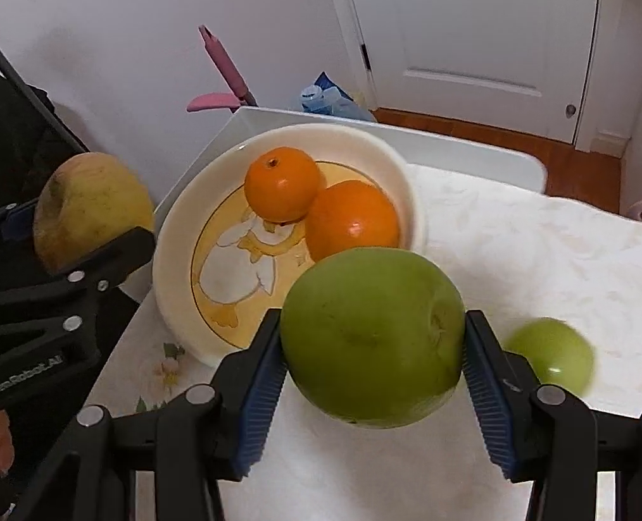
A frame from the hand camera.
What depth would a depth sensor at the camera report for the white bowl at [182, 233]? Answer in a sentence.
Its depth is about 29.8 centimeters.
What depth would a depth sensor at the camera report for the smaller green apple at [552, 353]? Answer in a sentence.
Its depth is about 15.3 centimeters.
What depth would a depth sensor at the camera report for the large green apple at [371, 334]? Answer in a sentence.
Its depth is about 9.2 centimeters.
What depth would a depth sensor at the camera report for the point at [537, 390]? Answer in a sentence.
Its depth is about 7.4 centimeters.
